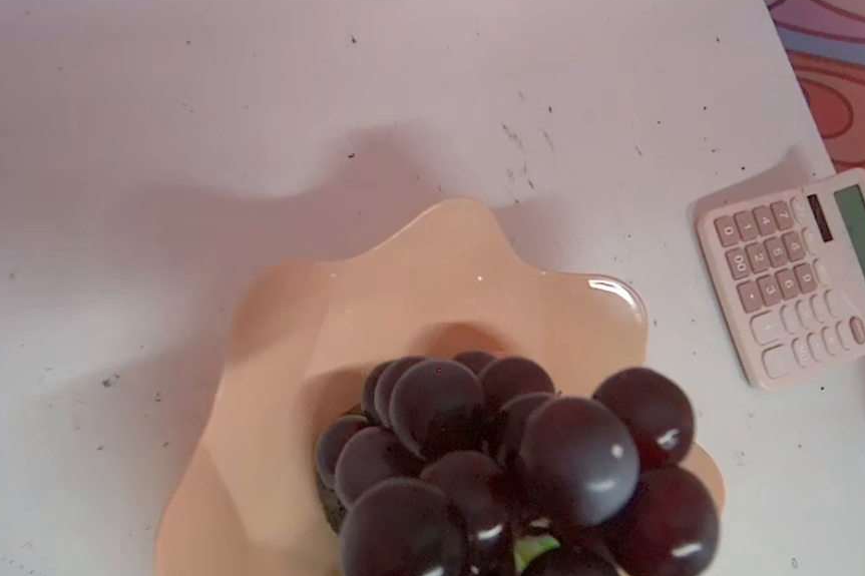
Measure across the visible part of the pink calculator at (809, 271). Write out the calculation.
Physical size ≈ 11.9 cm
Edges: (782, 192), (842, 363)
Size in the image = √((842 − 782)² + (363 − 192)²) = 181 px
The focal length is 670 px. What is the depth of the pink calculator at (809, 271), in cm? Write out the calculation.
Depth = focal length × physical size ÷ size in the image = 670 × 11.9 ÷ 181 = 44.0 cm
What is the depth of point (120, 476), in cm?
27.8
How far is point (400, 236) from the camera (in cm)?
29.7
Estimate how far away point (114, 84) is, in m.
0.317
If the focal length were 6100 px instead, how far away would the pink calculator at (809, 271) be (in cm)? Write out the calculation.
Depth = focal length × physical size ÷ size in the image = 6100 × 11.9 ÷ 181 = 401.0 cm
